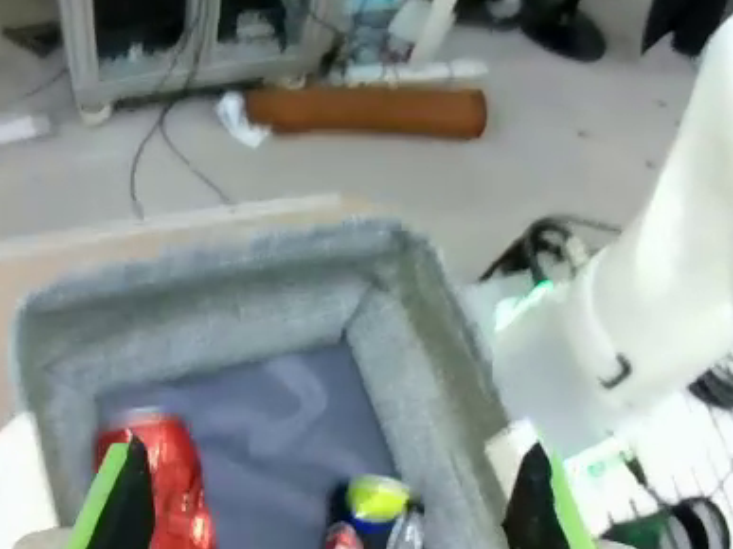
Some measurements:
Measured from the camera, the closer of pixel (x=624, y=103) and the red can located at (x=171, y=548) is the red can located at (x=171, y=548).
The picture puts pixel (x=546, y=63) at a depth of 1.990 m.
Pixel (x=430, y=17) lies at roughly 1.665 m from the camera.
The depth of pixel (x=631, y=103) exceeds that of pixel (x=199, y=288) by 1.670 m.
Relative to the camera, pixel (x=230, y=457) sits at a depth of 0.370 m.
Pixel (x=360, y=375) appears at a camera distance of 0.416 m.
